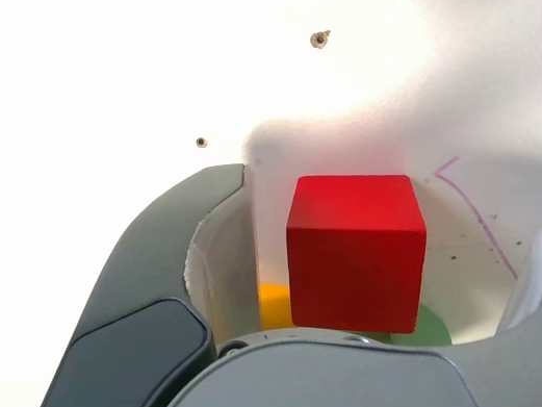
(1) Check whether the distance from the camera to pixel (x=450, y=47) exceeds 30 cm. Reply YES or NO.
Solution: NO
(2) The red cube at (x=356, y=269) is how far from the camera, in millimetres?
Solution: approximately 126 mm
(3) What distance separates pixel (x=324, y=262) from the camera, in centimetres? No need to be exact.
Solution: approximately 13 cm
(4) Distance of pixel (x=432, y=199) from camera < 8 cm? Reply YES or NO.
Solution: NO
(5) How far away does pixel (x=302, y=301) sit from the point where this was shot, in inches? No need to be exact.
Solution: approximately 5 in
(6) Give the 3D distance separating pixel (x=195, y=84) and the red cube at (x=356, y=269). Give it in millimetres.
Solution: approximately 86 mm
